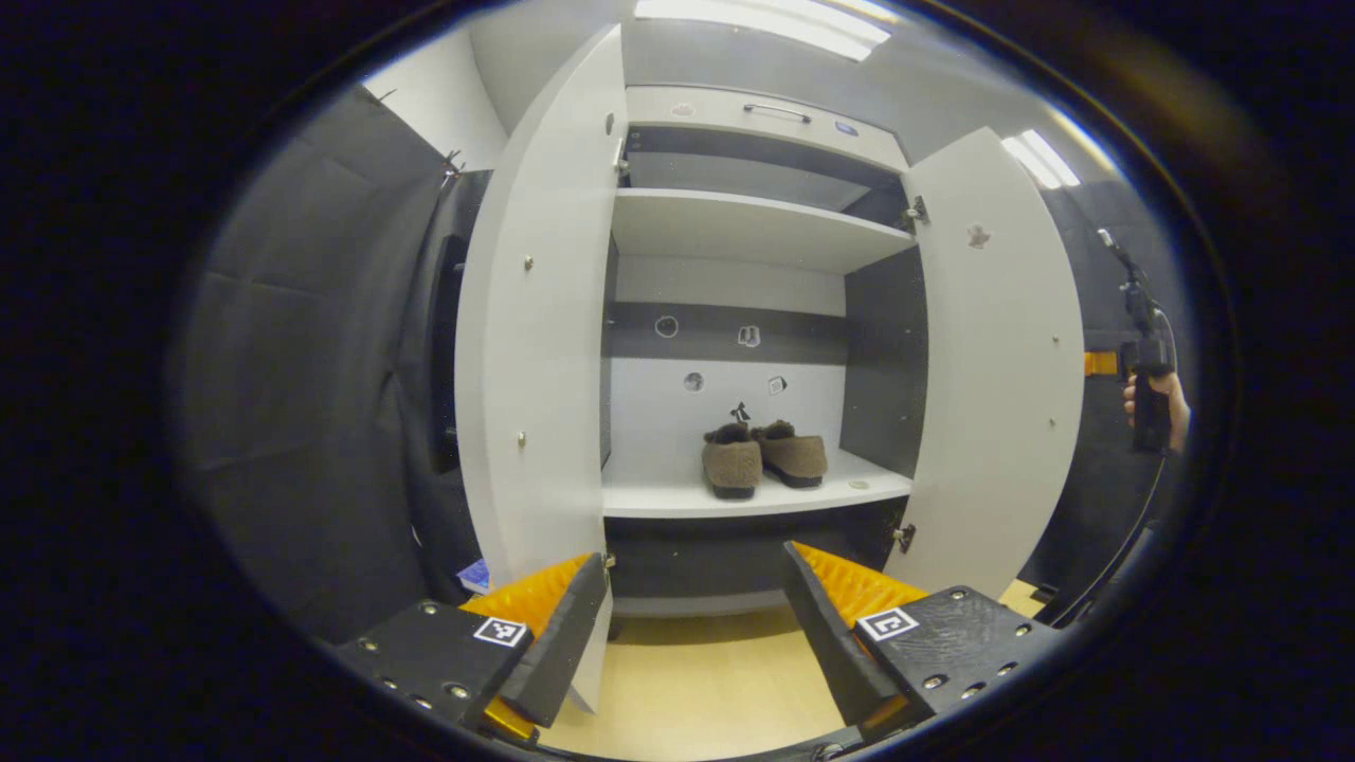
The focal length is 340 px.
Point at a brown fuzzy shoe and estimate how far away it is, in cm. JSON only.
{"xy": [732, 456], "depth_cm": 43.5}
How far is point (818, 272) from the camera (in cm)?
66.6
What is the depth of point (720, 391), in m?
0.660
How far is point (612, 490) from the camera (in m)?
0.473
